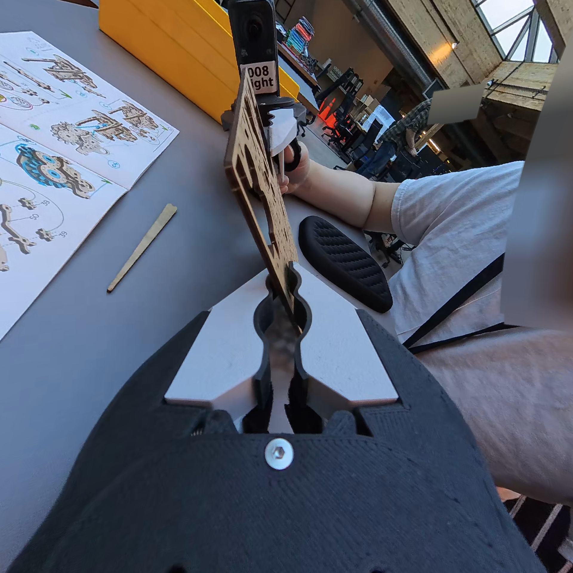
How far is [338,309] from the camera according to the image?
9.6 centimetres

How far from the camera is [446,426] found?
5.8 cm

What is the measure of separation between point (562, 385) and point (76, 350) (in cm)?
38.1

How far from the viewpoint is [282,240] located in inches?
5.96

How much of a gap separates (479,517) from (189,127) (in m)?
0.413

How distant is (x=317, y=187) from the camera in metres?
0.421

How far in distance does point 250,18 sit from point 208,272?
25.3 centimetres

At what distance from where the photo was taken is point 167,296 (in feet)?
0.534

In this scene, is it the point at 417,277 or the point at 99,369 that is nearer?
the point at 99,369

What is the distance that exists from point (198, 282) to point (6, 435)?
0.390 ft

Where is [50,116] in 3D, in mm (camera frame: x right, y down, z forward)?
(-181, -131, 185)

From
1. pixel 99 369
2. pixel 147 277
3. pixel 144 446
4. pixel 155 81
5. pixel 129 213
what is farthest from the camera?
pixel 155 81

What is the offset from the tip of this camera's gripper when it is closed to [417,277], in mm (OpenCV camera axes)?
(208, 0, 226)

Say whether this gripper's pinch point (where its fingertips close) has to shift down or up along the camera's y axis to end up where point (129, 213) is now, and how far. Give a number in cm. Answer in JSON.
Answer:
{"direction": "up", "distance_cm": 4.1}

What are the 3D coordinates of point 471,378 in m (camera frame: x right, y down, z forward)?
(0.213, 0.106, 0.277)

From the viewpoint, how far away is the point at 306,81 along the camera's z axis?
2316 millimetres

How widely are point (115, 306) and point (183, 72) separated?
38.4 centimetres

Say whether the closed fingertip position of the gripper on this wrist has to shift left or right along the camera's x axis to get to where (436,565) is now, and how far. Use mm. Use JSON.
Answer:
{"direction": "right", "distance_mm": 24}

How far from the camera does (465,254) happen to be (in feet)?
1.091

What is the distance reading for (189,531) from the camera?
41 millimetres

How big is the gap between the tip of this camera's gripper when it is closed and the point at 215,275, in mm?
77

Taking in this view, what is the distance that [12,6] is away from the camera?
0.235 metres

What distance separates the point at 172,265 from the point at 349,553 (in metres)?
0.181

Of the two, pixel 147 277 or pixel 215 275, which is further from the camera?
pixel 215 275

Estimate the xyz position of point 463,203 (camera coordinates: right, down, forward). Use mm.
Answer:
(272, -128, 369)

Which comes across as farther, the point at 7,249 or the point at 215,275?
the point at 215,275

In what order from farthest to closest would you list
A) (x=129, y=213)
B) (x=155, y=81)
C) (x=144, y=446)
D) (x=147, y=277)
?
(x=155, y=81)
(x=129, y=213)
(x=147, y=277)
(x=144, y=446)
